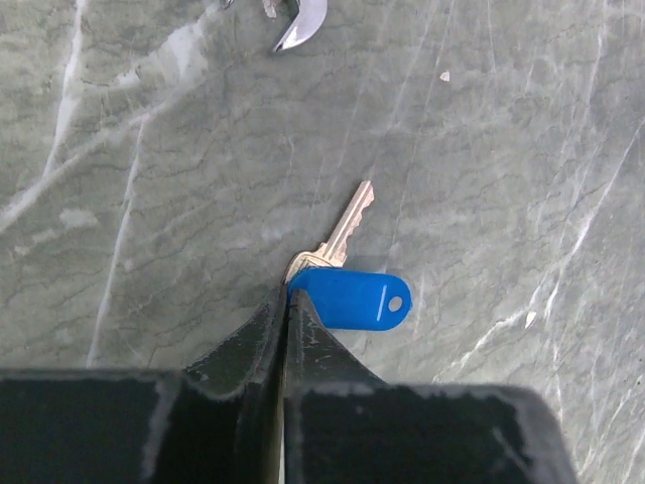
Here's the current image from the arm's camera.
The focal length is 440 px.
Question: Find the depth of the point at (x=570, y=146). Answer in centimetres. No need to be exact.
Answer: 22 centimetres

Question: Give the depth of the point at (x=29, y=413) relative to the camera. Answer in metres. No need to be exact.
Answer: 0.03 metres

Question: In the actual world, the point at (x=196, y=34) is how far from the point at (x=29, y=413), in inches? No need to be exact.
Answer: 5 inches

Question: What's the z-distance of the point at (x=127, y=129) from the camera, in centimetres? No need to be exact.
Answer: 12 centimetres

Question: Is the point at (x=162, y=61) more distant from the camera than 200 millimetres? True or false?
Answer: false

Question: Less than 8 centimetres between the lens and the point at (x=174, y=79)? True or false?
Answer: false

